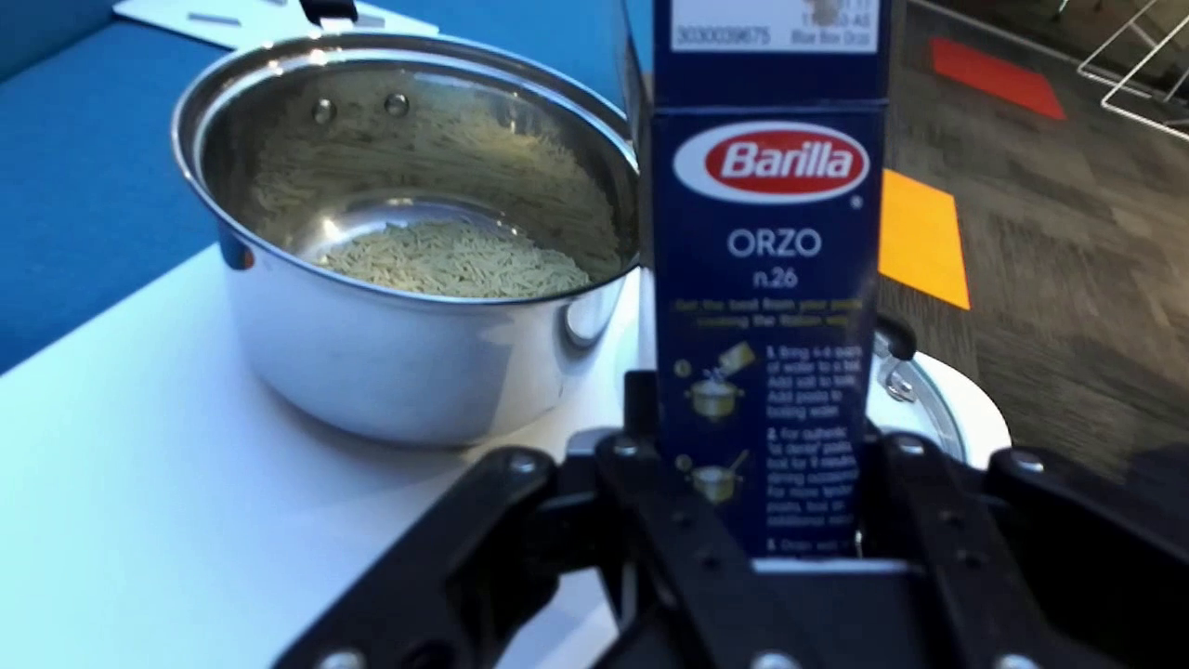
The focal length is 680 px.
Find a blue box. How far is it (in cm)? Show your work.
Pixel: (772, 223)
Edges: (655, 274), (876, 280)
Size in the image = sqrt((876 - 655)^2 + (280 - 274)^2) = 221 px
True size: about 4.0 cm
Depth = focal length * true size / size in the image = 680 * 4.0 / 221 = 12.3 cm
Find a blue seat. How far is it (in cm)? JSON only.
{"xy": [83, 186], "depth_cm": 59.3}
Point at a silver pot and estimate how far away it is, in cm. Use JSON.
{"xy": [399, 363], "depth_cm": 22.4}
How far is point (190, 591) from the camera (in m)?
0.22
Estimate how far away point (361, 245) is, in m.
0.33
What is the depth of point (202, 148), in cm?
22.8
